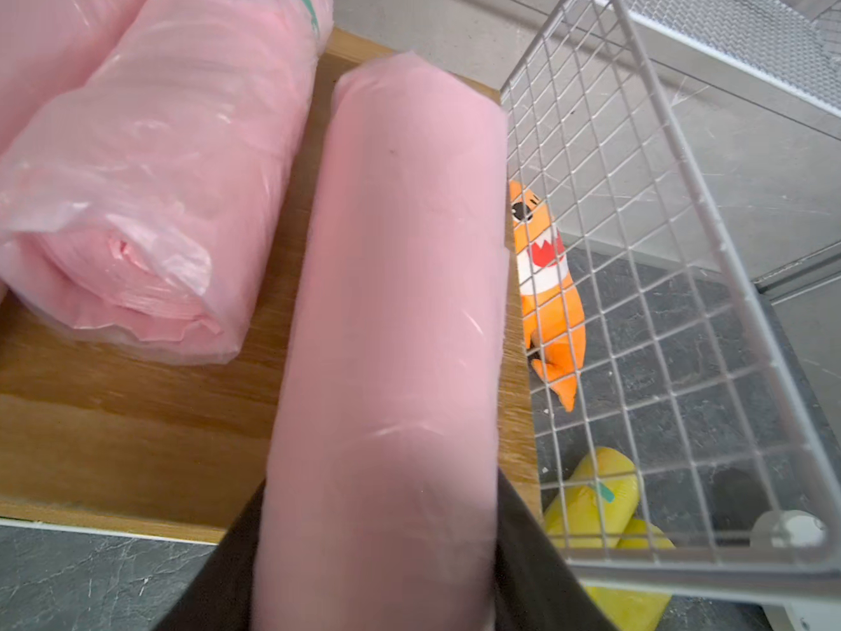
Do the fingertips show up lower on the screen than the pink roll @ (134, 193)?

Yes.

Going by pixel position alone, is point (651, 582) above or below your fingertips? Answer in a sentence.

Point (651, 582) appears below the fingertips in the image.

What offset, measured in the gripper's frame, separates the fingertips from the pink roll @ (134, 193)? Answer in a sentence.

The hand-frame displacement from the fingertips to the pink roll @ (134, 193) is 4.5cm left, 6.2cm up and 1.2cm forward.

